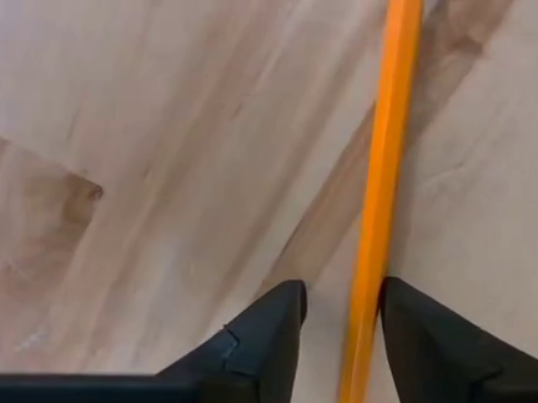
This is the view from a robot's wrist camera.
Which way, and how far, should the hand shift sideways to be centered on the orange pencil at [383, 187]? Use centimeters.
Right 0.6 cm.
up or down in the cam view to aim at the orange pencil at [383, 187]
Up.
